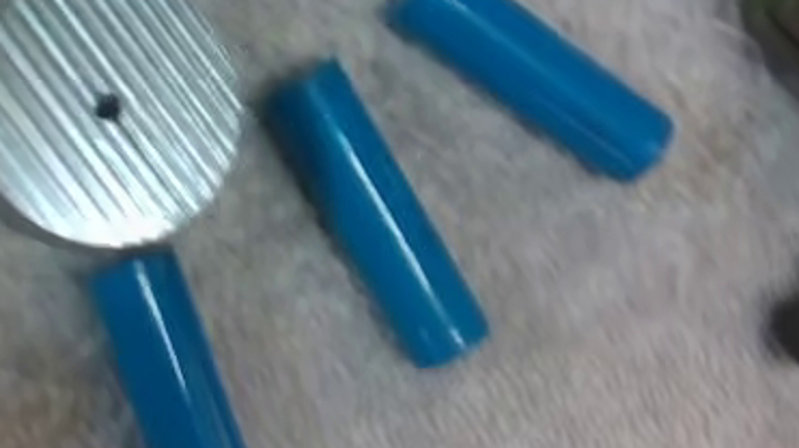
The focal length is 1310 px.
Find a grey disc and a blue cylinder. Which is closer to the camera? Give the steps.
Grey disc: at (100, 87), depth ≈ 23.2 cm
Blue cylinder: at (349, 173), depth ≈ 25.8 cm
Comparison: 23.2 < 25.8
Closer to the camera: grey disc
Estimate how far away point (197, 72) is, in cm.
23.7
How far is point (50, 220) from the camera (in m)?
0.229
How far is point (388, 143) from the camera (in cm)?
27.7
